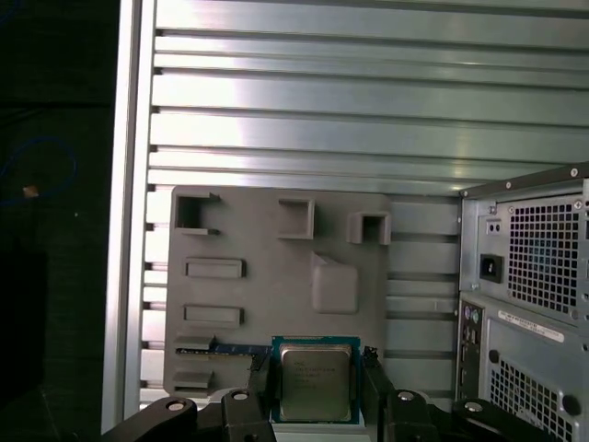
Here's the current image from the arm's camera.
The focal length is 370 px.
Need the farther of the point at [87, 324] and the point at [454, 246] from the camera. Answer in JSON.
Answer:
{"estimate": "point at [87, 324]"}
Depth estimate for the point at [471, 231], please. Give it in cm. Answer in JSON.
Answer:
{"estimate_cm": 35.8}
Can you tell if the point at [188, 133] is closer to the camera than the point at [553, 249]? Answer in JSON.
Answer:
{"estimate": false}
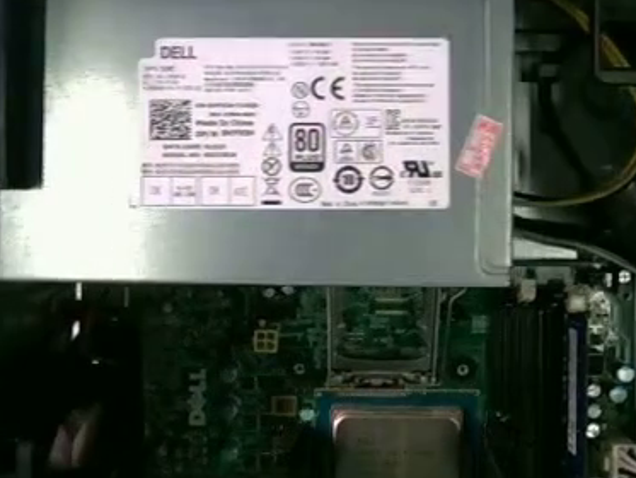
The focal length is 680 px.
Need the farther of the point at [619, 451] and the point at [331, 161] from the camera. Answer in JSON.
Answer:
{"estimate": "point at [619, 451]"}
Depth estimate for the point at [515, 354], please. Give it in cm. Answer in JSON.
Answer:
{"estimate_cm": 30.8}
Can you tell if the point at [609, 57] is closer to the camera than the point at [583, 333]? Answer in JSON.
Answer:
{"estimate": true}
